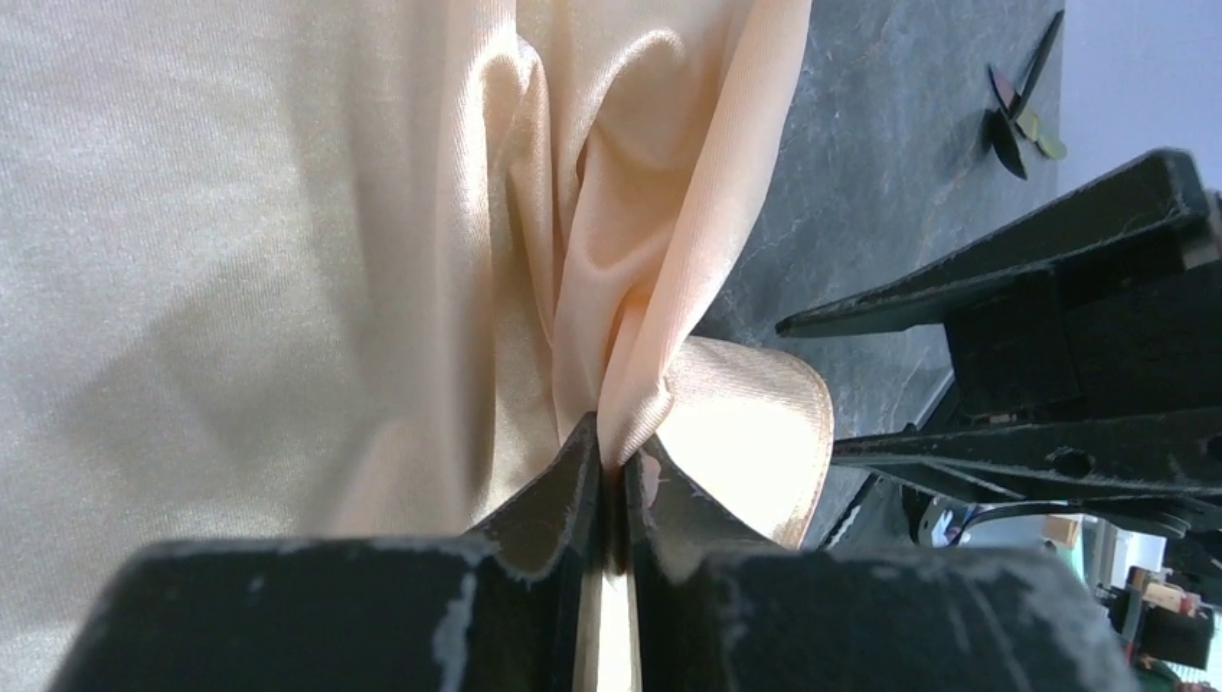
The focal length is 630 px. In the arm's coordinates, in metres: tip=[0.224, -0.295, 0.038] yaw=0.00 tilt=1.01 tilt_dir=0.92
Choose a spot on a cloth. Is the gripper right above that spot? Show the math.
Cloth: pixel (379, 212)
Where the gripper would land: (543, 407)
Error right in the picture ≈ -0.042 m
Error up in the picture ≈ 0.049 m
Picture right, in the arm's axes = (cos(yaw), sin(yaw)) = (cos(0.00), sin(0.00)) = (1.000, 0.000)
Picture up, in the arm's axes = (-sin(yaw), cos(yaw)) = (0.000, 1.000)
Move = error right × picture right + error up × picture up = -0.042 × (1.000, 0.000) + 0.049 × (0.000, 1.000) = (-0.042, 0.049) m
Target = tip + move = (0.224, -0.295) + (-0.042, 0.049) = (0.182, -0.246) m
Distance to move = √((-0.042)² + 0.049²) = 0.065 m
Lined up (within 0.02 m)? 0.065 ≥ 0.02, so no
